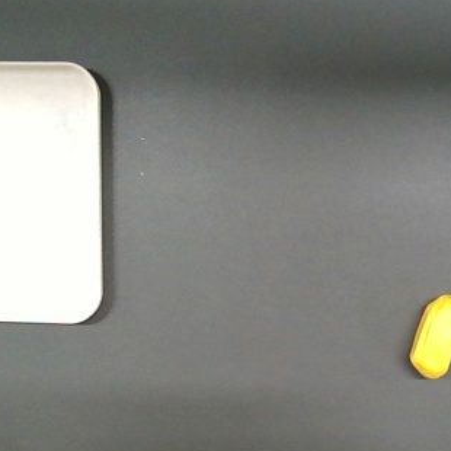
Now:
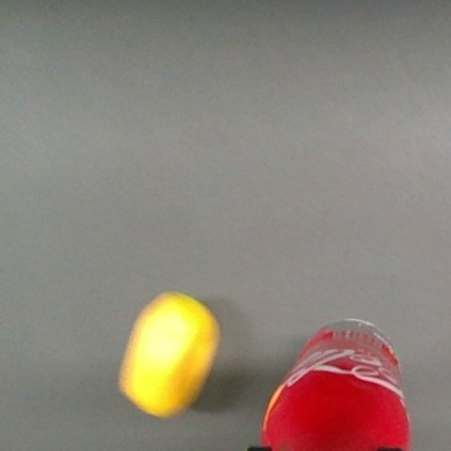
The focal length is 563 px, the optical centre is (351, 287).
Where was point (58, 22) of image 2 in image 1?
[369, 107]
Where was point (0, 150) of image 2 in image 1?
[321, 192]
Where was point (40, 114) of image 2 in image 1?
[351, 168]
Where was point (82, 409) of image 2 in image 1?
[363, 376]
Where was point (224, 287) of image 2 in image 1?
out of view
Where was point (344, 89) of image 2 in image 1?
out of view
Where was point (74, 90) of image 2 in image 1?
[377, 153]
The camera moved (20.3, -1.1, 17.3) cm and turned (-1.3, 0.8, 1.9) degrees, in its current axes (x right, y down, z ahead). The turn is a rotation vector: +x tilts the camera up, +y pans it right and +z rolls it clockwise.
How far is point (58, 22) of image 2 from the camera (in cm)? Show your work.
Match in image 1: (369, 107)
Lens distortion: small
Corrected for the turn = (369, 107) rotated by (1.3, -0.8, -1.9) degrees = (355, 92)
Shift in x = 355 - 58 = 297 px
Pixels from centre = 355 - 351 = 4 px
Depth = (focal length * move right - pixels from centre * move ahead) / shift = (563 * 20.3 - 4 * 17.3) / 297 = (11428.9 - 69.2) / 297 = 11359.7 / 297 = 38.2 cm
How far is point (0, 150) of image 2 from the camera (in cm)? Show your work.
Match in image 1: (321, 192)
Lens distortion: small
Corrected for the turn = (321, 192) rotated by (1.3, -0.8, -1.9) degrees = (310, 180)
Shift in x = 310 - 0 = 310 px
Pixels from centre = 310 - 351 = -41 px
Depth = (focal length * move right - pixels from centre * move ahead) / shift = (563 * 20.3 - (-41) * 17.3) / 310 = (11428.9 - (-709.3)) / 310 = 12138.2 / 310 = 39.2 cm
